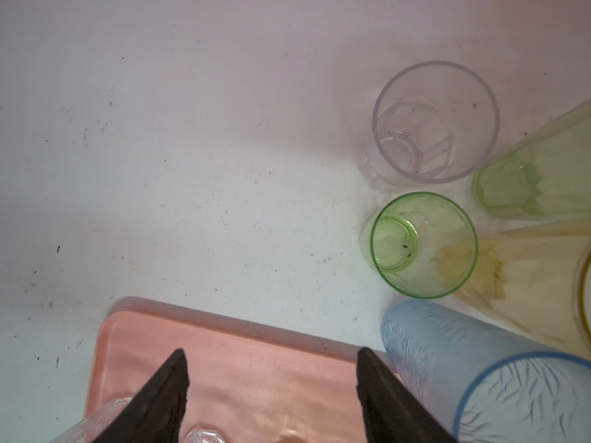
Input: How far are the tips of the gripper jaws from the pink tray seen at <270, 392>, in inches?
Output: 8.0
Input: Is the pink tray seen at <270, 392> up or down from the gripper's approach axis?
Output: down
